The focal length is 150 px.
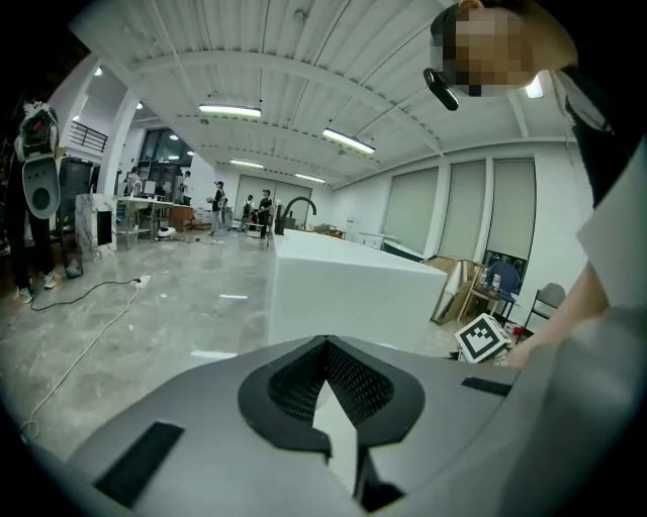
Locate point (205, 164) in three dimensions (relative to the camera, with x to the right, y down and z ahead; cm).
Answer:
(-438.6, -356.9, 417.0)

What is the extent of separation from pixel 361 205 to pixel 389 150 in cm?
207.7

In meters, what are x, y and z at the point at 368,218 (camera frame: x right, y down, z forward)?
(1.345, -1.340, 4.598)

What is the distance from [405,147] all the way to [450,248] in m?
2.441

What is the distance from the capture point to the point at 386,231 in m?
4.013

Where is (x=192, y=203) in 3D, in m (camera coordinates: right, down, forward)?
(-5.006, -2.183, 4.473)

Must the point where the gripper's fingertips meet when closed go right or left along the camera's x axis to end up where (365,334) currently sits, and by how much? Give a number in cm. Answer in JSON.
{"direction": "right", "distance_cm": 11.9}

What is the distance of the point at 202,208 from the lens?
485.6cm

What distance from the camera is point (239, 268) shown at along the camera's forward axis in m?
1.786

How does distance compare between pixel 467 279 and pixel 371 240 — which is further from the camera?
pixel 371 240

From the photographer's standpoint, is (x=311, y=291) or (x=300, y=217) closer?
(x=311, y=291)

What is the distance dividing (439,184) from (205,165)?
7206mm

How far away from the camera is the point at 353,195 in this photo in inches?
214.69

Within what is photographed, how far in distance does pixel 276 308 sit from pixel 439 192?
3635 mm

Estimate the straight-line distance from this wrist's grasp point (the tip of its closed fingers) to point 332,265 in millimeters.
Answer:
236

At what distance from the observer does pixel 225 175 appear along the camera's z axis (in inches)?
185.23

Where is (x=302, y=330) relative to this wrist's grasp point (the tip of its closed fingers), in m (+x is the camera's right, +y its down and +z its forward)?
(-0.065, 0.120, 0.249)

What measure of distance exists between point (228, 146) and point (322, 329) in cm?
590.9

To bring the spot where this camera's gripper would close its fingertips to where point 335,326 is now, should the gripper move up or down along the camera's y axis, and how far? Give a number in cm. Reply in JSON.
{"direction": "down", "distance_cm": 12.4}

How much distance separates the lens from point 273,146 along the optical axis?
376.8cm

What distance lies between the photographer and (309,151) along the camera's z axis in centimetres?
391.4

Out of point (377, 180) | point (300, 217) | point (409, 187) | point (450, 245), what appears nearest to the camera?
point (450, 245)

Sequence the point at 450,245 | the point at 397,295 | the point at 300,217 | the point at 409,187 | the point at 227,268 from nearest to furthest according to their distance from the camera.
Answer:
the point at 397,295, the point at 227,268, the point at 450,245, the point at 409,187, the point at 300,217

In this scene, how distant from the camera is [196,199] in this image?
4528 mm

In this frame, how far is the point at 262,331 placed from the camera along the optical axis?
0.825 meters

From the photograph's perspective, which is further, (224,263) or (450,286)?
(224,263)

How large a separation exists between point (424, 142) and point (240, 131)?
435.5cm
